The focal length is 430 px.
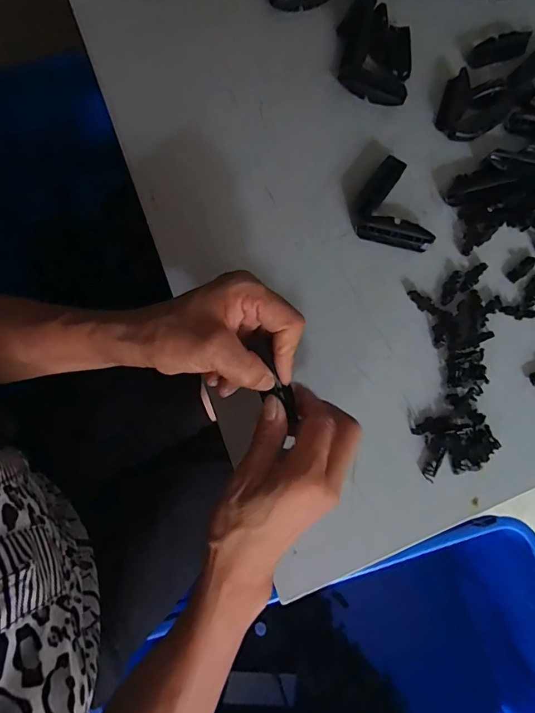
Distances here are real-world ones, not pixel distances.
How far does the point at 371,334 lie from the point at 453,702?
792 mm

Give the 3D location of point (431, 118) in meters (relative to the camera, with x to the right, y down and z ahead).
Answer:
(0.170, -0.248, 0.427)

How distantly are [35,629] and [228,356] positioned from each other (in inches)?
6.84

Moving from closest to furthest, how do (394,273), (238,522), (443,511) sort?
(238,522), (443,511), (394,273)

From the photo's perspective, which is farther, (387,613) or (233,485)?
(387,613)

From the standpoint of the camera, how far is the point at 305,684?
838 mm

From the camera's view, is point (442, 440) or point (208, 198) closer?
point (442, 440)

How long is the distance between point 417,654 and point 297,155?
2.880ft

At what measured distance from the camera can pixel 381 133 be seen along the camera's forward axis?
16.75 inches

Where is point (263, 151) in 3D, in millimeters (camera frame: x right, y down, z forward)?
(-4, -207, 417)

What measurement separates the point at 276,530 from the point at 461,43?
53.4cm

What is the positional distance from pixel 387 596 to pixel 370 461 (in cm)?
62.9

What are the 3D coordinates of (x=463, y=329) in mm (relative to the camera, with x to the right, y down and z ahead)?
(176, -26, 382)

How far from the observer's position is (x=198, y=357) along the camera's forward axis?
25.9cm

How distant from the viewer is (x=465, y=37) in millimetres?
458

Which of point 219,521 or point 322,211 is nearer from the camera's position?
point 219,521

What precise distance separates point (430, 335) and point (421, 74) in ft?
0.928

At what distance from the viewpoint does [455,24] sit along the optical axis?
45.9 cm

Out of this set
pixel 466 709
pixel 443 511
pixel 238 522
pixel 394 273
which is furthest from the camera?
pixel 466 709

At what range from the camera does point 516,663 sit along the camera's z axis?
775 millimetres

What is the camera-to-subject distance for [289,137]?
0.422 m

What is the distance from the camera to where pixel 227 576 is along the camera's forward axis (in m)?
0.275

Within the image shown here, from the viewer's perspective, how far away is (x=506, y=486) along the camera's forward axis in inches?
14.33
